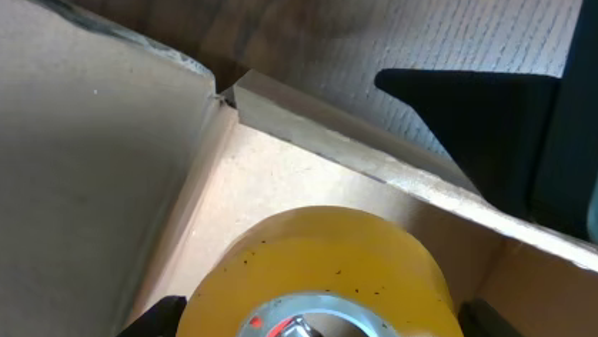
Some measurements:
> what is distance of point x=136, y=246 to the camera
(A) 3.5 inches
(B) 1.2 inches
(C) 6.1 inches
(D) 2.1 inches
A
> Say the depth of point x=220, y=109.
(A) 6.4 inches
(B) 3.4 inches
B
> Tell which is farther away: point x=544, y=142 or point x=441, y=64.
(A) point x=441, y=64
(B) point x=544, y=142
A
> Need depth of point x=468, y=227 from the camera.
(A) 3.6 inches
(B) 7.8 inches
B
